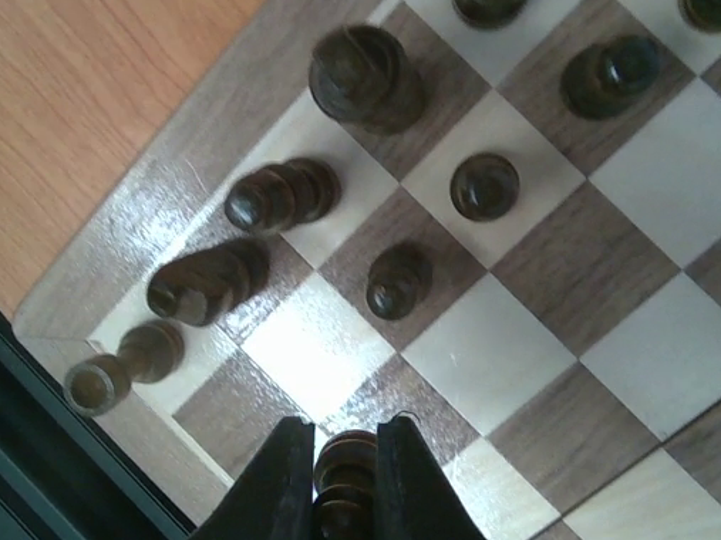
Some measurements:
> Where along the depth axis is pixel x=535, y=57, counting from the camera?
approx. 4.9 inches
> Find the depth of pixel x=54, y=149.
approx. 6.9 inches
> Out of pixel x=390, y=493 and pixel x=2, y=148, which is closer in?
pixel x=390, y=493
> i need the depth for pixel x=407, y=343
approx. 5.6 inches
> Let me know the depth of pixel x=573, y=63.
approx. 4.7 inches
> Work out how far pixel x=679, y=260 is from pixel x=390, y=493.
approx. 3.8 inches
